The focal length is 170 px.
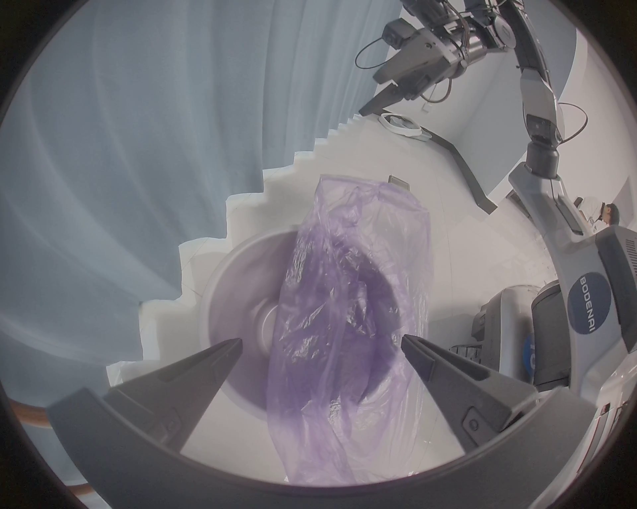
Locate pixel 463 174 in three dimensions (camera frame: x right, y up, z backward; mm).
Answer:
(1317, 739, -1198)

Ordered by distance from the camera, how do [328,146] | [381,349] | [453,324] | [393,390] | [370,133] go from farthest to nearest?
[370,133]
[328,146]
[453,324]
[381,349]
[393,390]

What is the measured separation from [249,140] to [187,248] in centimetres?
33.9

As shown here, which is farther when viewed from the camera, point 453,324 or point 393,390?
point 453,324

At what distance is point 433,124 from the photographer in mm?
1436

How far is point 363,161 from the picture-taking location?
0.813 meters

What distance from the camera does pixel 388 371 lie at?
14.3cm

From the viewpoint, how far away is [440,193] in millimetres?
845

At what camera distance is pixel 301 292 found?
17.4 centimetres

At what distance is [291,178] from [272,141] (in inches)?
6.70

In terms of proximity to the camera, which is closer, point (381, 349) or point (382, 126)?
point (381, 349)

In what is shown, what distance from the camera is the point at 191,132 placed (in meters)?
0.185

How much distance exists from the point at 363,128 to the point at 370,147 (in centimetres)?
36.4

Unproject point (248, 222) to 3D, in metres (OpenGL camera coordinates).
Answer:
(-0.223, 0.103, -0.510)

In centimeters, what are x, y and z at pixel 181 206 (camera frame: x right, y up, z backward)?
(-27.0, 9.5, -27.3)

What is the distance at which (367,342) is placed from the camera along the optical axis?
0.175m

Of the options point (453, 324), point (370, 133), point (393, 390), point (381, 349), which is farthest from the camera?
point (370, 133)

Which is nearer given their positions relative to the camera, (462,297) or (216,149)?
(216,149)

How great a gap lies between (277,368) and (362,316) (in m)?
0.108

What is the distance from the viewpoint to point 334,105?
75.1cm

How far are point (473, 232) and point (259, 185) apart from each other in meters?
1.045

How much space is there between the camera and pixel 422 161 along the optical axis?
1.040 m

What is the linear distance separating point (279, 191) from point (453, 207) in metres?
0.923
